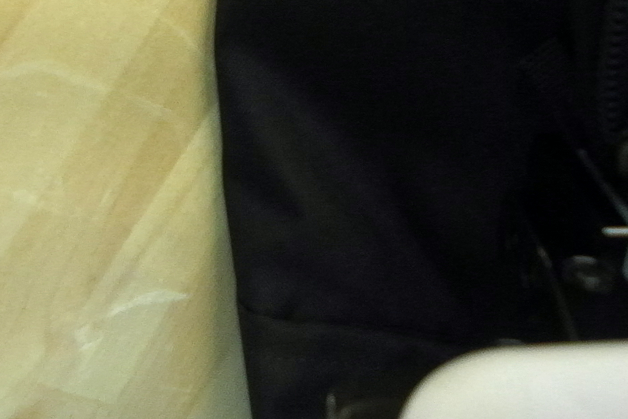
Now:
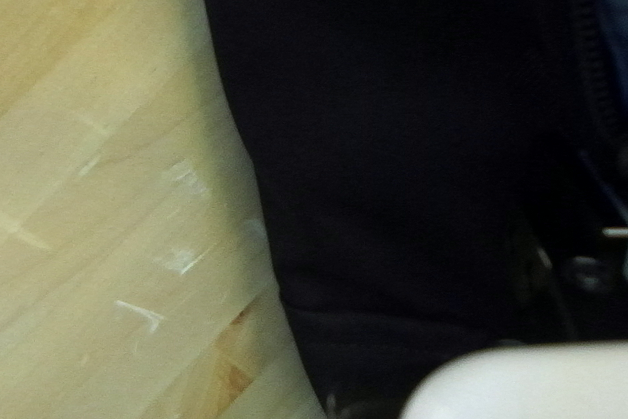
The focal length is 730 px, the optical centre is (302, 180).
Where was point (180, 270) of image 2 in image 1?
hidden
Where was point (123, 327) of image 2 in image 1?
out of view
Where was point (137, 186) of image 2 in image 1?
hidden
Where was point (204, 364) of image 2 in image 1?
out of view
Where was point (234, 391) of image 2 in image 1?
out of view
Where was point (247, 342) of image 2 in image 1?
out of view
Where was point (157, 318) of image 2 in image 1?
out of view
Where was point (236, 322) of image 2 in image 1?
out of view
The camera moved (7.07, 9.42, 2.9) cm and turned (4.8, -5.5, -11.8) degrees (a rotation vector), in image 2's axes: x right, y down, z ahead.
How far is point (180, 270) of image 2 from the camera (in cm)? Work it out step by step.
In image 1: hidden, so can't triangulate
Depth: about 25.7 cm
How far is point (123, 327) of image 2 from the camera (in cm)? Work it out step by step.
In image 1: out of view, so can't triangulate
Depth: about 25.5 cm
